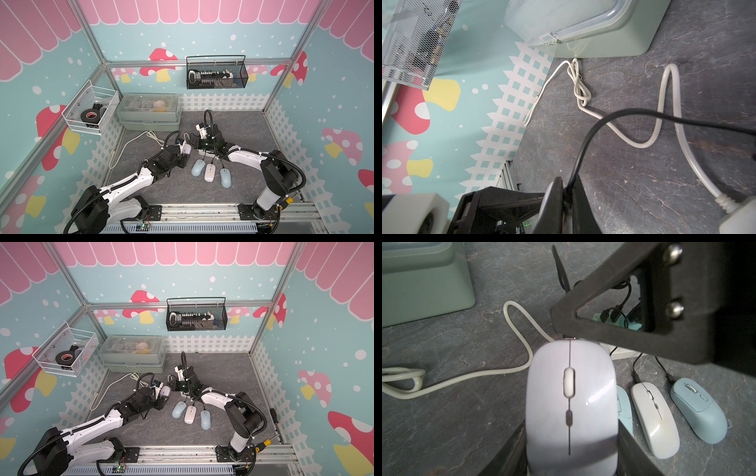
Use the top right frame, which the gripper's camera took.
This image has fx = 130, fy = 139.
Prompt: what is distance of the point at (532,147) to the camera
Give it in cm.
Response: 48.3

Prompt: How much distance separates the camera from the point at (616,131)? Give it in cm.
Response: 24.0

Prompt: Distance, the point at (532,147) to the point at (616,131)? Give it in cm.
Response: 33.8

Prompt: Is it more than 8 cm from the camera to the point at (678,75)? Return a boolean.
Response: true

